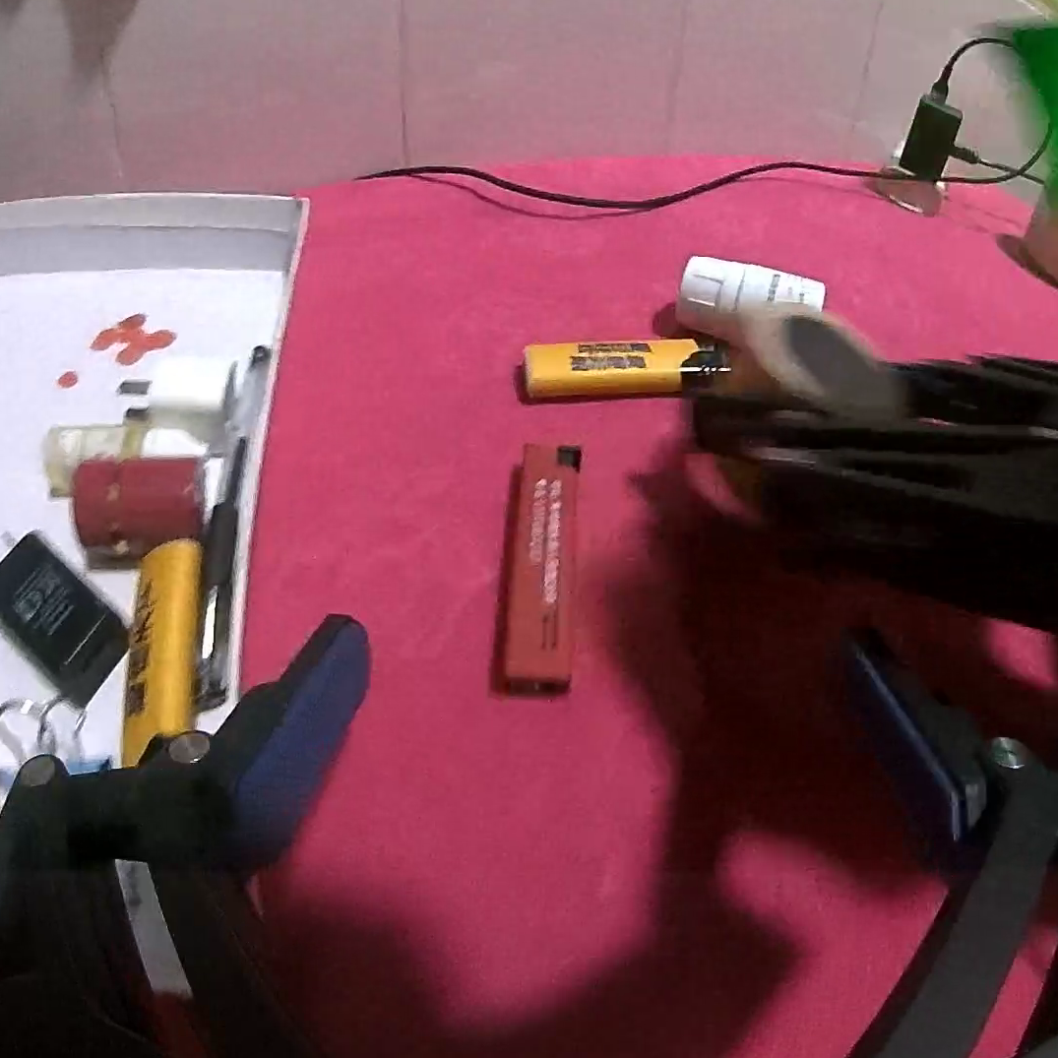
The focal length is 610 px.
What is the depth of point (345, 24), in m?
0.28
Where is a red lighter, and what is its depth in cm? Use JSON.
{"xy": [542, 568], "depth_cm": 16.5}
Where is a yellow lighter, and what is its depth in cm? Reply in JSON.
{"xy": [604, 368], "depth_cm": 22.2}
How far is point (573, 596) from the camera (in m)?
0.16
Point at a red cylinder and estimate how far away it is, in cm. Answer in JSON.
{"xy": [137, 494], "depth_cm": 13.5}
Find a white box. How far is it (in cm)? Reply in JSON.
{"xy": [112, 214], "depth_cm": 21.2}
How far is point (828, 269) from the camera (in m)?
0.33
